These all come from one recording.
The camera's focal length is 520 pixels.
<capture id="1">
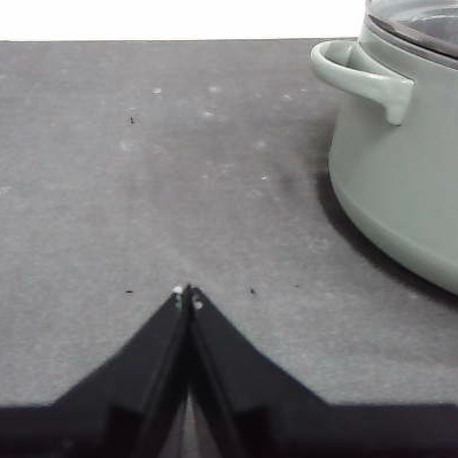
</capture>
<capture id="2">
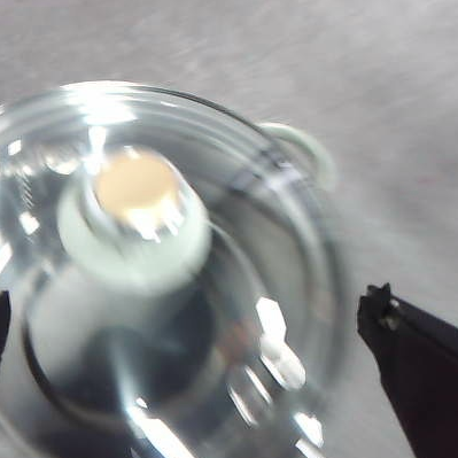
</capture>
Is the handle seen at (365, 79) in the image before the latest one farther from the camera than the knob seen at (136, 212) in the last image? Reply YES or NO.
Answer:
YES
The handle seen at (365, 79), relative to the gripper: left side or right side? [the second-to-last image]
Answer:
right
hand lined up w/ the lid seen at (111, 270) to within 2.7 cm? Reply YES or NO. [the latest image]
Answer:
NO
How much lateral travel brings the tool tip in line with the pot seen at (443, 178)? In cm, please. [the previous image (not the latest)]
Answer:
right 13 cm
